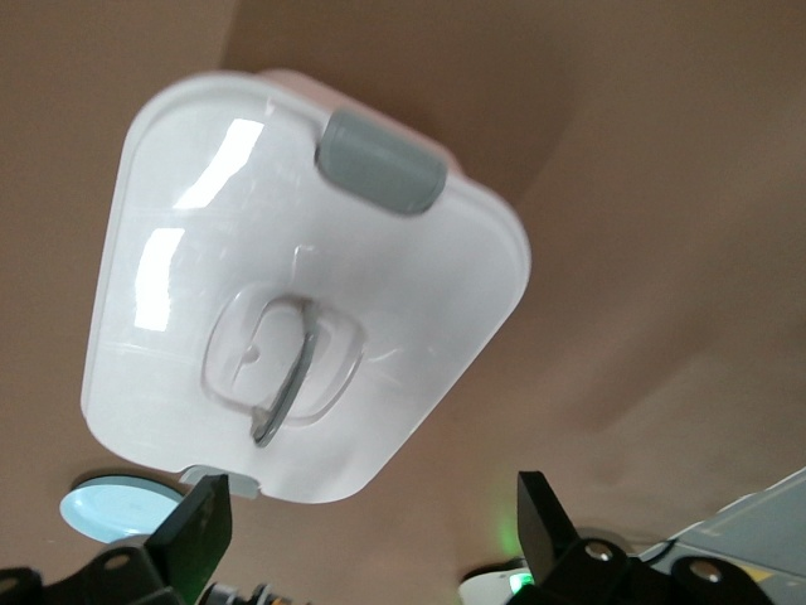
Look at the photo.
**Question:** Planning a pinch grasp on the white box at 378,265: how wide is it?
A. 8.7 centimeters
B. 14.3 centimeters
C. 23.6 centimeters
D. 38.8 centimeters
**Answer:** C. 23.6 centimeters

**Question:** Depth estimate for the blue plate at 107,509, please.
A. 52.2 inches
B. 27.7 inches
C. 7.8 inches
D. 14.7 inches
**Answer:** B. 27.7 inches

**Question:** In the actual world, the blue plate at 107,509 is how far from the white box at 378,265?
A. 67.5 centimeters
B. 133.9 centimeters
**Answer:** A. 67.5 centimeters

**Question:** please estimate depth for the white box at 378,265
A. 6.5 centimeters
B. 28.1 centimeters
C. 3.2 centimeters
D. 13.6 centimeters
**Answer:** B. 28.1 centimeters

